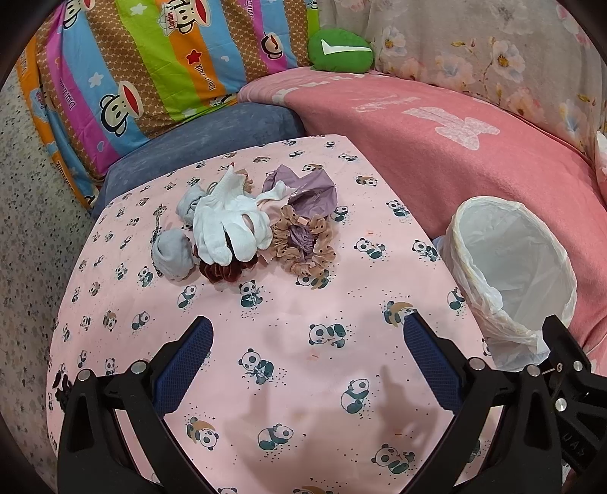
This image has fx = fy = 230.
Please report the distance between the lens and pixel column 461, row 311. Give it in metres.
It's about 0.202 m away.

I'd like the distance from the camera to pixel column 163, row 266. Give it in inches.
About 9.4 in from the camera.

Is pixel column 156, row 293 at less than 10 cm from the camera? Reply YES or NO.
NO

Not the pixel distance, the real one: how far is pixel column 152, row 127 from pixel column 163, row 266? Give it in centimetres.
Around 84.0 cm.

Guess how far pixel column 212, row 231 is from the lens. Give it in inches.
9.2 in or so.

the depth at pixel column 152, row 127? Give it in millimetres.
It's roughly 702 mm from the lens.

